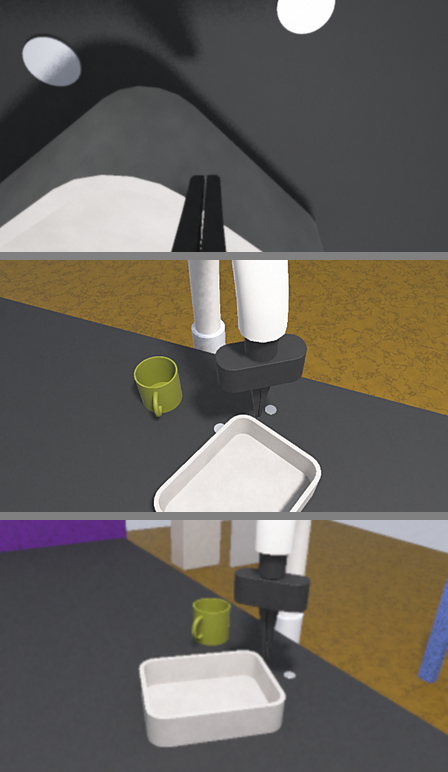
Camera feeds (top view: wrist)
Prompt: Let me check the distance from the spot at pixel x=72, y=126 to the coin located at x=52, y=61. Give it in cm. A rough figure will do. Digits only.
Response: 4

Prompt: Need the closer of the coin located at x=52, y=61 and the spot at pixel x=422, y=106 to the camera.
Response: coin located at x=52, y=61

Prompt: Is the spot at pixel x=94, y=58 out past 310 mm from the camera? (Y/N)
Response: N

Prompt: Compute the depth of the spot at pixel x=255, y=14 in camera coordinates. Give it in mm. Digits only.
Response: 134

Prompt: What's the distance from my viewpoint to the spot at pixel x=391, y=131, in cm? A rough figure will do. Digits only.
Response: 18

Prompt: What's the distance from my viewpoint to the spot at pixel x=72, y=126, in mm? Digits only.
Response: 169

